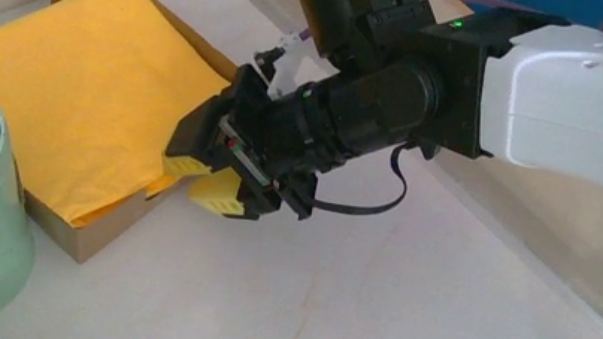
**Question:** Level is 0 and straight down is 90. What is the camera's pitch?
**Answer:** 53°

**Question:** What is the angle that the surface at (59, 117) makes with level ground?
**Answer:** 2°

